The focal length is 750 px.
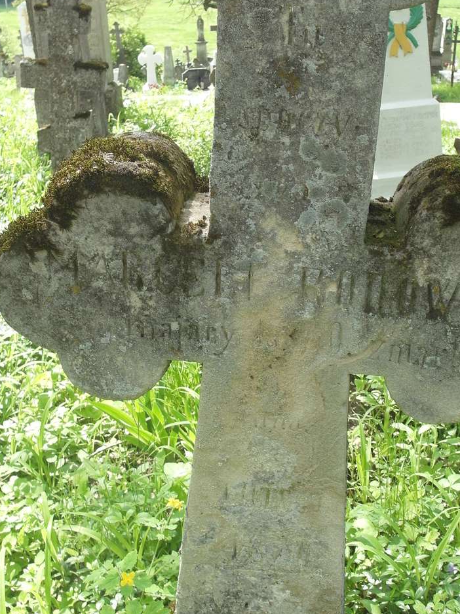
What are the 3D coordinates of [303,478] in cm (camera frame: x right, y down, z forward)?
(19, 44, 194)

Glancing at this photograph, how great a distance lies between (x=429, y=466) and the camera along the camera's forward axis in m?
3.15

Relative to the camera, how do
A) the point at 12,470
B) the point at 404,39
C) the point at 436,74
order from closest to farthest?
the point at 12,470
the point at 404,39
the point at 436,74

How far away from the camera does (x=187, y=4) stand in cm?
2481

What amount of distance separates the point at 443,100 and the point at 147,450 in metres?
13.5

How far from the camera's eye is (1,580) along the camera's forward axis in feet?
8.15

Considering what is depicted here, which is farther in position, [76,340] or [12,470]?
[12,470]

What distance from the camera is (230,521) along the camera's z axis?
2.01m

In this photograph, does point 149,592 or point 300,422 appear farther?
point 149,592

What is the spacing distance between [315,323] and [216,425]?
378 millimetres

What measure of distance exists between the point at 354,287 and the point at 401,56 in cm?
498

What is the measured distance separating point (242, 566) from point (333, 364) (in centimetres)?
62

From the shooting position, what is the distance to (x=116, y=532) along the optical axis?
2.75m

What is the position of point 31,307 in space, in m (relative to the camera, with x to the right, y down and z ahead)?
(-0.48, 0.00, 1.86)

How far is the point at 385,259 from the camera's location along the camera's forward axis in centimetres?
170

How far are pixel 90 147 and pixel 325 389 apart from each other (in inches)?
32.0

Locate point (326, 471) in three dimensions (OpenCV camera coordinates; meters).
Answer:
(0.25, 0.42, 1.92)

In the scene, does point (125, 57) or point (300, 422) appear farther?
point (125, 57)

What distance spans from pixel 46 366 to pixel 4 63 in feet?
64.2

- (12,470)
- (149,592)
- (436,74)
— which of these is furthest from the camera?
(436,74)

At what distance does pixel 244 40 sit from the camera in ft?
5.06

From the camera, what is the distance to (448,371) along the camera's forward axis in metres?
1.79

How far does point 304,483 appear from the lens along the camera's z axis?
1941 mm
